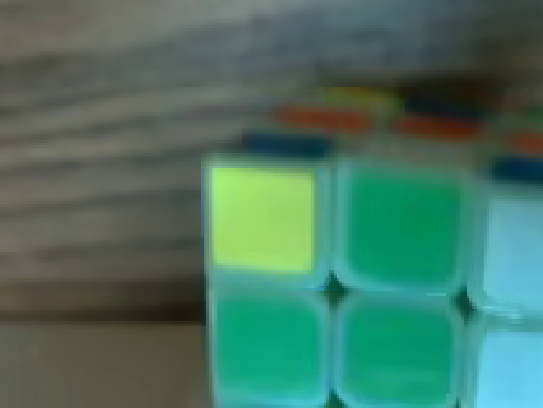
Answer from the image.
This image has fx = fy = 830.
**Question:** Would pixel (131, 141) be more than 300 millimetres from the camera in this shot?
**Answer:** no

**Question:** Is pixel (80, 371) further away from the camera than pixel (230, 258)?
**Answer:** yes

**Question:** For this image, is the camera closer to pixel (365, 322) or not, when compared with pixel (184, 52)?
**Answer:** yes

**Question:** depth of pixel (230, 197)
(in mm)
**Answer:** about 118 millimetres

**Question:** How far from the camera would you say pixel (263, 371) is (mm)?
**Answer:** about 124 millimetres

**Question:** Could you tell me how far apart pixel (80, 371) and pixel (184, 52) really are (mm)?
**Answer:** about 79 millimetres

